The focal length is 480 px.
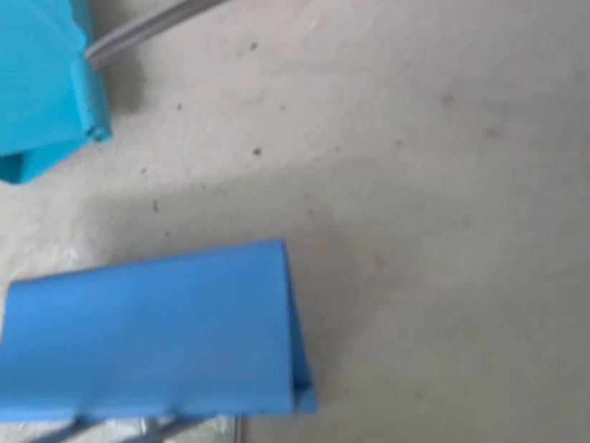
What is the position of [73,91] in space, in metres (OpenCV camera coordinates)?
(-0.041, -0.023, 0.084)

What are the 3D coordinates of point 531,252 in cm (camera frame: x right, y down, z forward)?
(3.6, 0.5, 9.2)

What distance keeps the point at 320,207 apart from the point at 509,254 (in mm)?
31

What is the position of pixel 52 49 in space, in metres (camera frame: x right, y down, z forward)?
(-0.045, -0.030, 0.084)

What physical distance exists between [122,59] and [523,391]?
0.094 metres

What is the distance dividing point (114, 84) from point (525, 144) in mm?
76

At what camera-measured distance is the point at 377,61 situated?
0.315ft

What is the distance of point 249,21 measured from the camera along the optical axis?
9.9 centimetres

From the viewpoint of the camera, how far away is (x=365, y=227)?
9.5 centimetres

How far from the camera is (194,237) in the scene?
9.8cm

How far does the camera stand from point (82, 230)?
3.94 inches

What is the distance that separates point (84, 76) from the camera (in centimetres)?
8.4

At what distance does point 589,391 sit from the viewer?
9.0 centimetres

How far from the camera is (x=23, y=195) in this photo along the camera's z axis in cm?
10.2

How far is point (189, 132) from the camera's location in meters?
0.099

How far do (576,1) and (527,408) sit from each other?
0.061 meters

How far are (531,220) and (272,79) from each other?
49mm

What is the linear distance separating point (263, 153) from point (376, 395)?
4.7 cm
